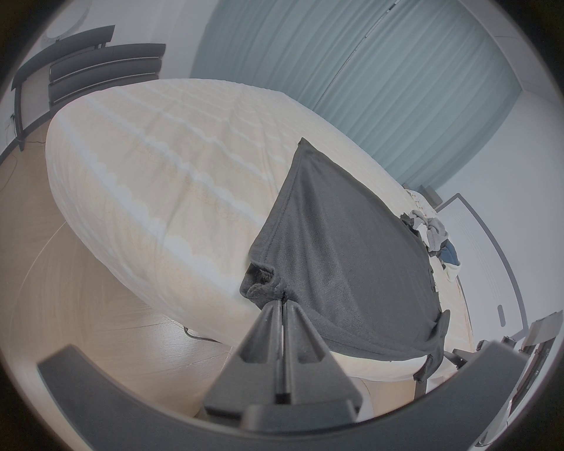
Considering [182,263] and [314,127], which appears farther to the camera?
[314,127]

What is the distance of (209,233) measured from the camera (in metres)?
0.132

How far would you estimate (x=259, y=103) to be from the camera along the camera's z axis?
463mm

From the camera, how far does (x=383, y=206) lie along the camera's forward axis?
0.389 m

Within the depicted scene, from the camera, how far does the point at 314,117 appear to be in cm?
85.7

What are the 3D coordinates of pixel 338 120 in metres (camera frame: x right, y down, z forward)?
(0.578, -1.070, 1.302)

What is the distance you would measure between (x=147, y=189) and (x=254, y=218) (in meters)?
0.117

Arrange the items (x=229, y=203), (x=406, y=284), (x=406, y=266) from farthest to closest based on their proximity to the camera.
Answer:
(x=406, y=266) > (x=406, y=284) > (x=229, y=203)

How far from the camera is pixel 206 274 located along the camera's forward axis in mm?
116

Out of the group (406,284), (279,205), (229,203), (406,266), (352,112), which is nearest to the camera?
(229,203)

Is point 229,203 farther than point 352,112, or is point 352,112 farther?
point 352,112

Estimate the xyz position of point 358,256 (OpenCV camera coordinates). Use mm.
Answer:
(115, 46, 211)

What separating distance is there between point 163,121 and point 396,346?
497mm

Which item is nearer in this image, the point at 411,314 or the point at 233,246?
the point at 233,246

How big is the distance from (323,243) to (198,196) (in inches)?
6.05

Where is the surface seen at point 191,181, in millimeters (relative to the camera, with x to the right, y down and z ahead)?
(-99, -49, 151)

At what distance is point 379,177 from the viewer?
712 mm

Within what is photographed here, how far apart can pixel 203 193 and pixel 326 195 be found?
0.197 meters

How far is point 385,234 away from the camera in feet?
1.041

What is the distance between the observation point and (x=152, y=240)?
107 mm

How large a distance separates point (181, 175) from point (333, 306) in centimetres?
21.6

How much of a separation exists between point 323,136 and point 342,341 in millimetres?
681

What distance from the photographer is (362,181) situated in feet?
1.542
